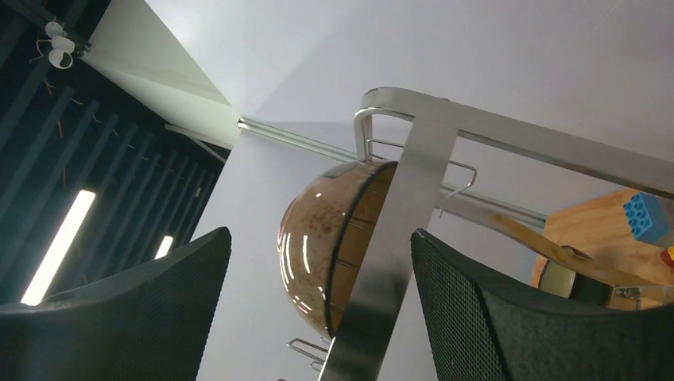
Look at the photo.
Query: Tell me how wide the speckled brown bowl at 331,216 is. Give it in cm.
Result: 5.7cm
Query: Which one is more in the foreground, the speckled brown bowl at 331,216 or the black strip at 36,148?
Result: The speckled brown bowl
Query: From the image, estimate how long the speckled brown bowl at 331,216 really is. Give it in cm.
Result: 9.7cm
